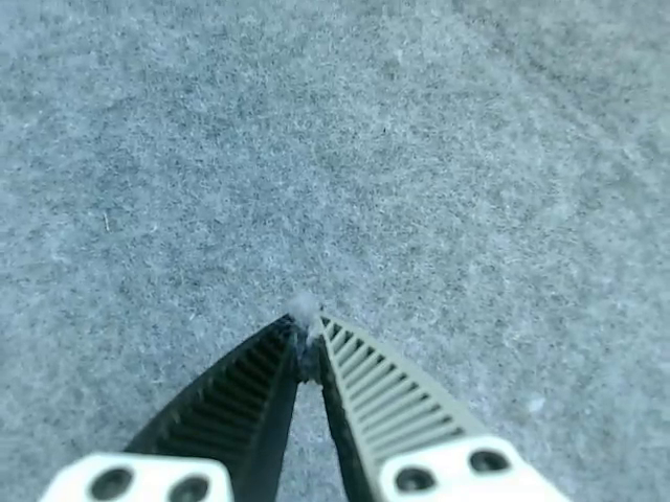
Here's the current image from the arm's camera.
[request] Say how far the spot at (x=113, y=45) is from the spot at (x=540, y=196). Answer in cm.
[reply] 17.0 cm
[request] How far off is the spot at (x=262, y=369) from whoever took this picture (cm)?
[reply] 10.8 cm
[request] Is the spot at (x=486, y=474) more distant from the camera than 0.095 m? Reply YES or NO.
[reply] NO
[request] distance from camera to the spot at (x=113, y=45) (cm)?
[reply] 18.3 cm
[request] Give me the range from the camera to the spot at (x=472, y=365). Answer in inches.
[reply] 6.5 in
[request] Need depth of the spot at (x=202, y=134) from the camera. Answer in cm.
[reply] 17.8 cm
